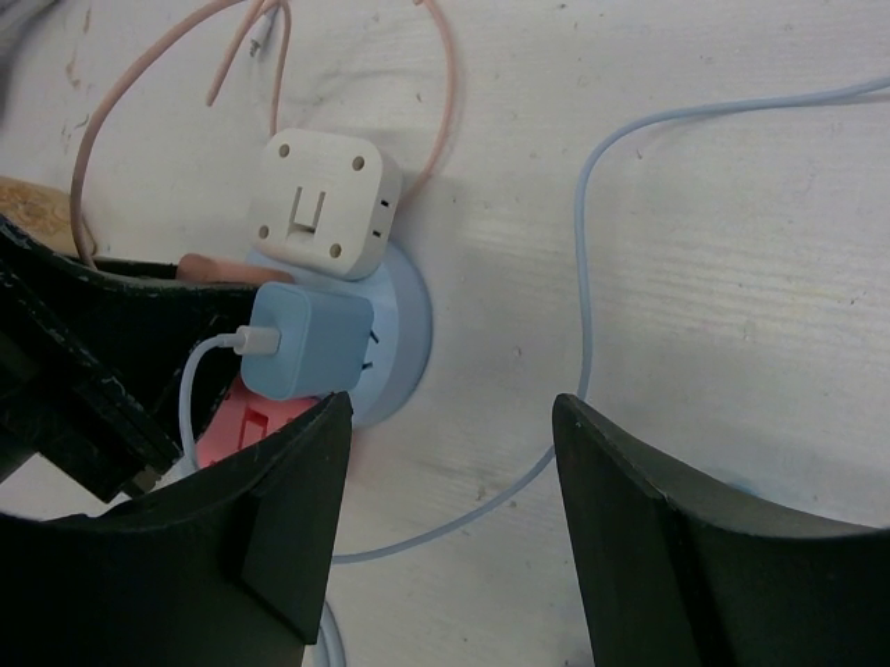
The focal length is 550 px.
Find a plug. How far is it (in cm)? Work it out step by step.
Pixel: (320, 348)
Edge pixels: (296, 398), (317, 290)
Size in pixels = sqrt((317 - 296)^2 + (398 - 290)^2) = 110 px
Physical size: about 4.0 cm
Distance = focal length * physical size / size in pixels = 550 * 4.0 / 110 = 20.0 cm
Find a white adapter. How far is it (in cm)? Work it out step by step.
Pixel: (328, 188)
Edge pixels: (308, 267), (340, 136)
Size in pixels = sqrt((340 - 308)^2 + (267 - 136)^2) = 135 px
Physical size: about 5.5 cm
Distance = focal length * physical size / size in pixels = 550 * 5.5 / 135 = 22.4 cm
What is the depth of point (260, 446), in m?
0.104
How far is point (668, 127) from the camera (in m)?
0.212
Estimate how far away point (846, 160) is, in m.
0.188
